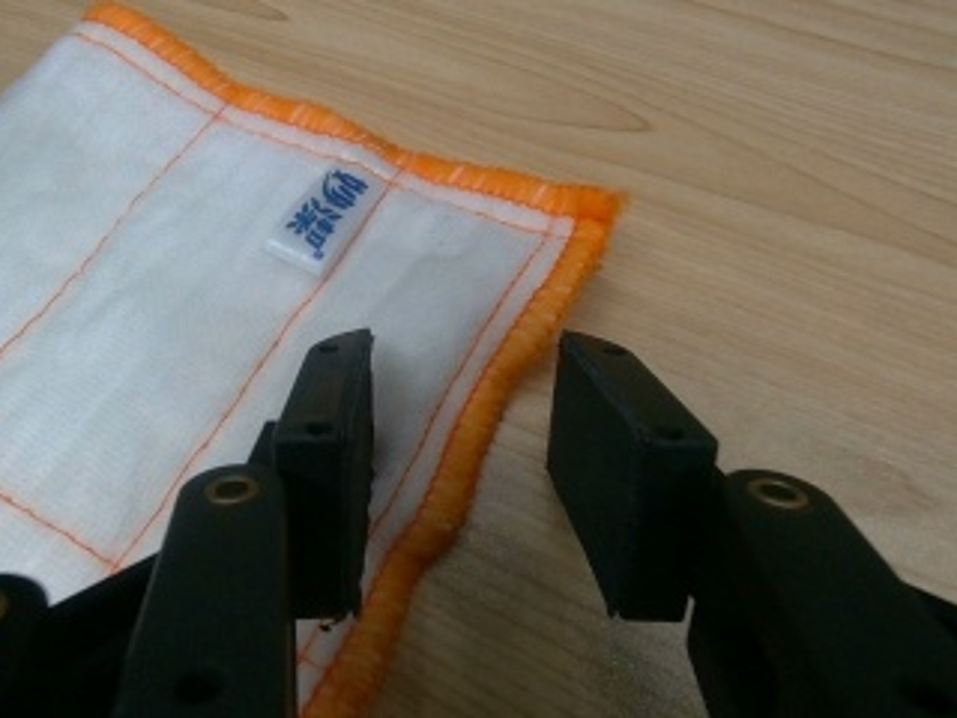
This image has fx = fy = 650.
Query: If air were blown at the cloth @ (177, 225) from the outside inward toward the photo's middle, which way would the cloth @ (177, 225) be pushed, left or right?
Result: right
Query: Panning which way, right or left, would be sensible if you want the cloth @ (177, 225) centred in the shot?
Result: left
